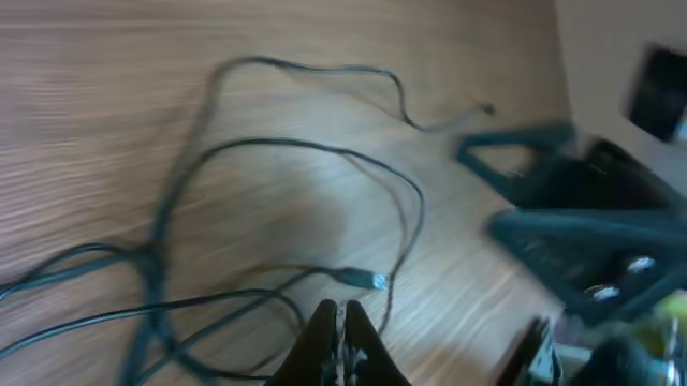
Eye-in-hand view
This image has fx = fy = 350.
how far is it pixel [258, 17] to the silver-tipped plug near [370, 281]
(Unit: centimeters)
22.9

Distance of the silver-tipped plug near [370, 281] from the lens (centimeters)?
30.8

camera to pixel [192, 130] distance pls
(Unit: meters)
0.212

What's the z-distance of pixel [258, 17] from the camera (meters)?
0.247

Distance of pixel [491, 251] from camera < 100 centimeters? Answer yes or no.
yes

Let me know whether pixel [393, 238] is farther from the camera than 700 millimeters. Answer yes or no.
no

